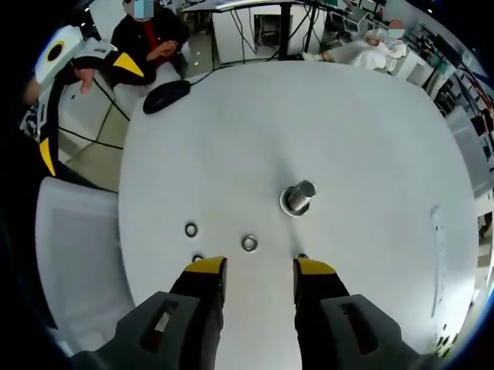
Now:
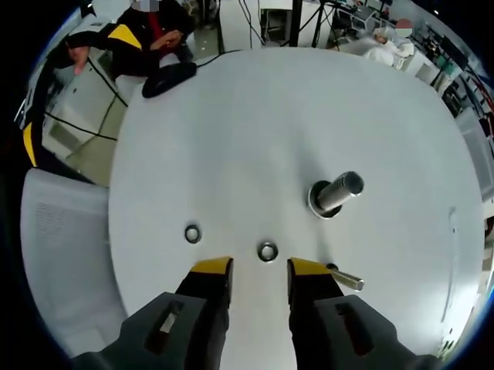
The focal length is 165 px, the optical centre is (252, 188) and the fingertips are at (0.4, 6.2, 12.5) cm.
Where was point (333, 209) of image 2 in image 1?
[301, 208]
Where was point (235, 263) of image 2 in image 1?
[228, 262]
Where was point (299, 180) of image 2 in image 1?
[275, 186]
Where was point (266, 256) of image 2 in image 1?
[248, 247]
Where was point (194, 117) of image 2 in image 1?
[190, 133]
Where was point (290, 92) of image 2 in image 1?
[273, 108]
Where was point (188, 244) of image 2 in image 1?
[188, 238]
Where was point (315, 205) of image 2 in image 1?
[285, 206]
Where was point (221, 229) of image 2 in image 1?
[214, 225]
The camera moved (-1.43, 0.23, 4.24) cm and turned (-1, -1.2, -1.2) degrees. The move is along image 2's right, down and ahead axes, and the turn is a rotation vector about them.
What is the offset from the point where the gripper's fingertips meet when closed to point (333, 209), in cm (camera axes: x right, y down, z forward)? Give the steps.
Match in image 1: (301, 208)
Lens distortion: too large to triangulate
Estimated depth ≈ 13.4 cm
Right of the camera ≈ 7.2 cm
Down from the camera ≈ 1.9 cm
From the fingertips = (right, down, depth) - fingertips = (7.2, 1.9, 13.4) - (0.4, 6.2, 12.5) = (6.8, -4.3, 0.9) cm
Between the fingers? no
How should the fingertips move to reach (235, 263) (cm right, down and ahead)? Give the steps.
Match in image 1: (228, 262)
Lens distortion: small
Corrected for the turn = (228, 262) rotated by (1, 1.2, 1.2) degrees = (230, 258)
Shift in x = 230 - 235 = -5 px, too small to triangulate
Estimated depth ≈ 14.2 cm
Right of the camera ≈ -1.6 cm
Down from the camera ≈ 7.0 cm
From the fingertips = (right, down, depth) - fingertips = (-1.6, 7.0, 14.2) - (0.4, 6.2, 12.5) = (-2.0, 0.8, 1.7) cm
Between the fingers? no
